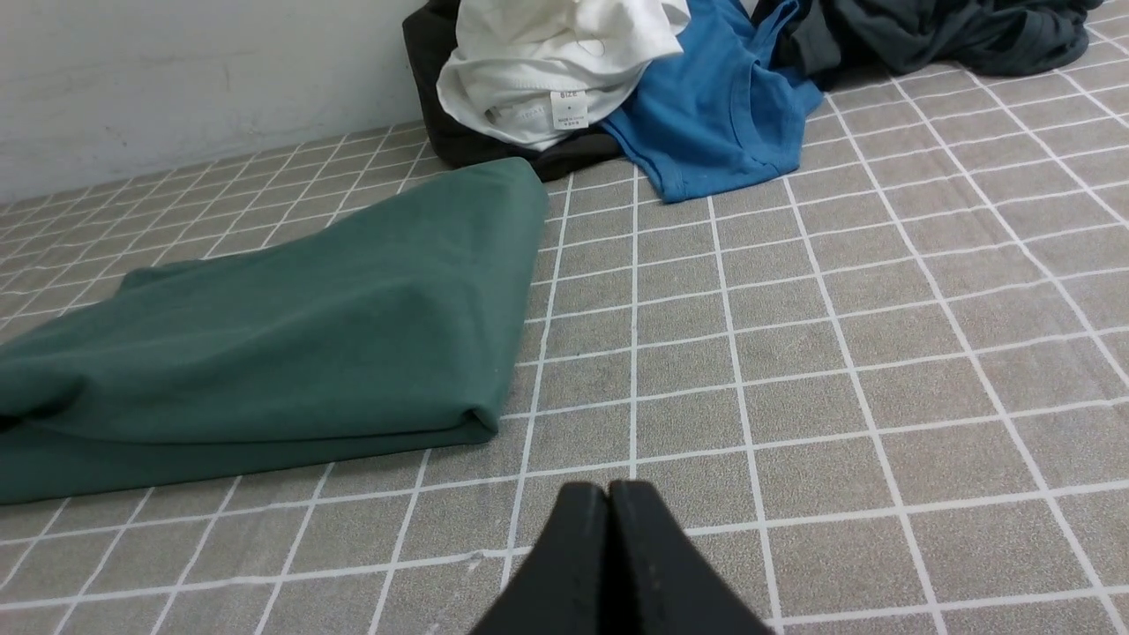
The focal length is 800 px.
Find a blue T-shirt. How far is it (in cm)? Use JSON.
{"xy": [714, 115], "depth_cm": 57.0}
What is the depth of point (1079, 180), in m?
0.426
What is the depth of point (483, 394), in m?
0.371
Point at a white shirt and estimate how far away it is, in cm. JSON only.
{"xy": [564, 51], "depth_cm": 58.3}
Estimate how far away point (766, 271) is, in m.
0.430
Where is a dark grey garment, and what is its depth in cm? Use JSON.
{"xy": [935, 30], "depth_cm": 57.1}
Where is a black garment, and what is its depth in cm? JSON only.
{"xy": [459, 142], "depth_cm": 64.4}
